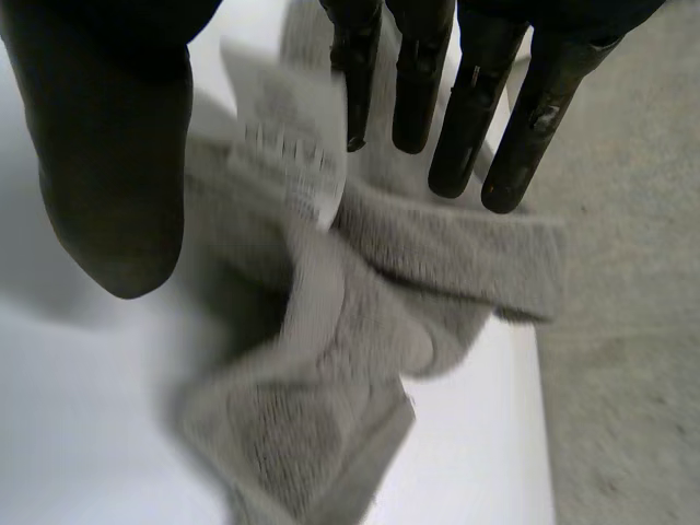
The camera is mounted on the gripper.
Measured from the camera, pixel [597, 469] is 600 mm away.
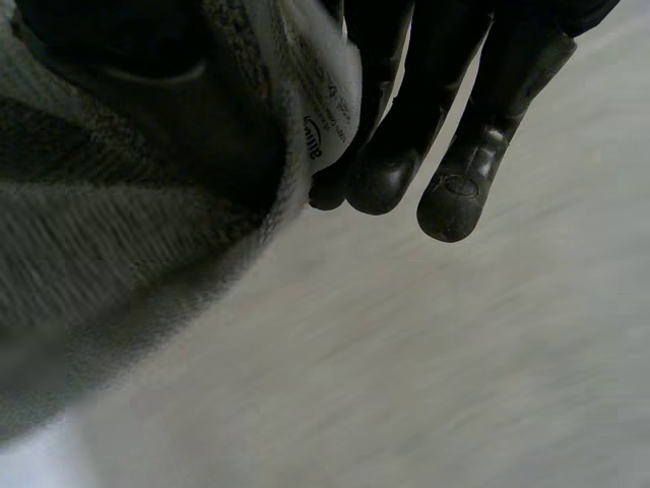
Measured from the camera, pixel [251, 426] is 518 mm away.
